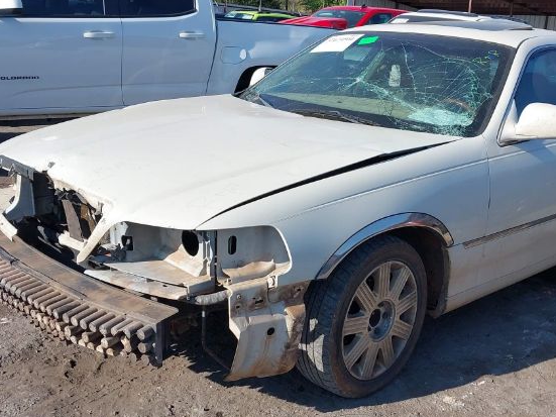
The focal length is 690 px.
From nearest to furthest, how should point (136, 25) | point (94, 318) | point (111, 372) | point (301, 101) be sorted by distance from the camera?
point (94, 318)
point (111, 372)
point (301, 101)
point (136, 25)

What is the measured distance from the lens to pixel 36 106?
22.3 ft

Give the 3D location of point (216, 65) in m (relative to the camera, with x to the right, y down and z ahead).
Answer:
(-0.66, -1.55, 7.58)

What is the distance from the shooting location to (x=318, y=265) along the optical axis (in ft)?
9.07

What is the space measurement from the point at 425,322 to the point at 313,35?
512 cm

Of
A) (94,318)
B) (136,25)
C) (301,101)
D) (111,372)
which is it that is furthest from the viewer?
(136,25)

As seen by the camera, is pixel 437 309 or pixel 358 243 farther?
pixel 437 309

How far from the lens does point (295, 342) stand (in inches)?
110

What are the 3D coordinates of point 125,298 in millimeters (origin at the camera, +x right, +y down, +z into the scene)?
(-594, 352, 2759)

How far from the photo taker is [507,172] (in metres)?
3.51

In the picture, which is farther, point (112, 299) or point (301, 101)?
point (301, 101)

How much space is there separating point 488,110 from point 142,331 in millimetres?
2134

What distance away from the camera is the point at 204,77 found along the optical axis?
24.8ft

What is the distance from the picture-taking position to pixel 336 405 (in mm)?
3162

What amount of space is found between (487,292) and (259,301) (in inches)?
63.8

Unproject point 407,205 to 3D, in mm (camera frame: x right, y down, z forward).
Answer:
(574, -13, 3044)

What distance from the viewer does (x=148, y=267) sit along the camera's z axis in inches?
111

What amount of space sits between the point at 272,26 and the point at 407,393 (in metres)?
5.51

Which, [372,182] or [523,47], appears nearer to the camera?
[372,182]

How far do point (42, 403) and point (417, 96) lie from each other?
2.41m

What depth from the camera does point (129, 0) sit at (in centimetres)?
714

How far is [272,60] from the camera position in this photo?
7848mm

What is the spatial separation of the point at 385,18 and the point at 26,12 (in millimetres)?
11725
